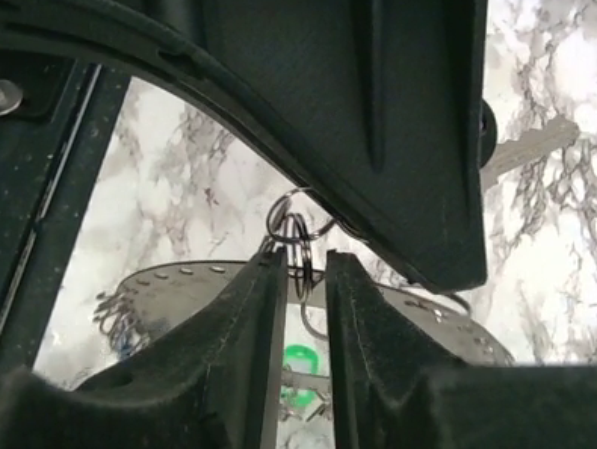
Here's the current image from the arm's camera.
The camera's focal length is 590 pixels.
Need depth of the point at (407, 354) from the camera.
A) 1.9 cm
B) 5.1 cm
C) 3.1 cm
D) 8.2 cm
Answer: D) 8.2 cm
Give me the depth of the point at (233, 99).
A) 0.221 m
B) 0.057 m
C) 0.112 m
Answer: C) 0.112 m
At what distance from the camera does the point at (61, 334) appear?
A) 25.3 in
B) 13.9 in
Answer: B) 13.9 in
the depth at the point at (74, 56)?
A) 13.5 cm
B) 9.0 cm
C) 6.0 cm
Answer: A) 13.5 cm
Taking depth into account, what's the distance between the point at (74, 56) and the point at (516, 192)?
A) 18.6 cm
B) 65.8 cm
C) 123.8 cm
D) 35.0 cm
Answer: D) 35.0 cm
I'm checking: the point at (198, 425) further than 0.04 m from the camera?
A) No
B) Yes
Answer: B) Yes
